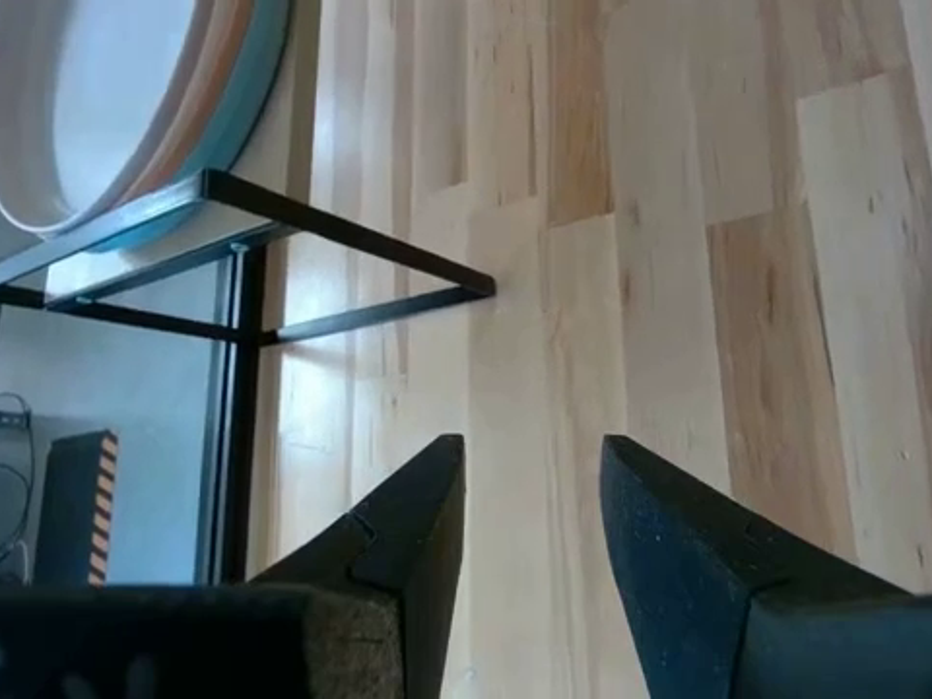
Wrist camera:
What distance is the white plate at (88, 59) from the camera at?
11.7 inches

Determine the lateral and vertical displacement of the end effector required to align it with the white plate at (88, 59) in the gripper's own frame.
left by 7.8 inches and up by 3.4 inches

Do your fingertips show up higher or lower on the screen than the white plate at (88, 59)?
lower

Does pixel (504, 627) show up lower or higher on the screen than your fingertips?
lower

